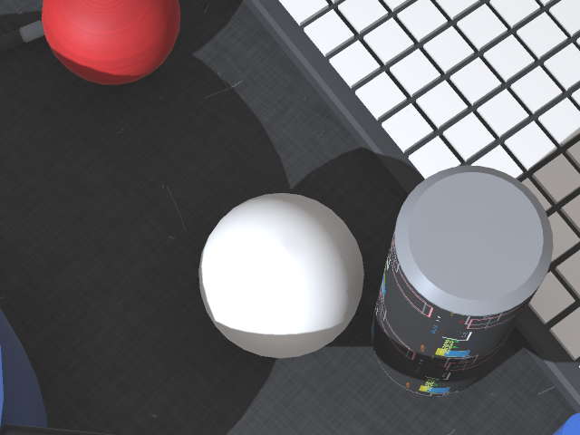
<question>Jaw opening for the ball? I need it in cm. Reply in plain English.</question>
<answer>The breadth of the ball is about 6.5 cm.</answer>
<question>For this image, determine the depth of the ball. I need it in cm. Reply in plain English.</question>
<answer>The depth at the ball is 52.1 cm.</answer>
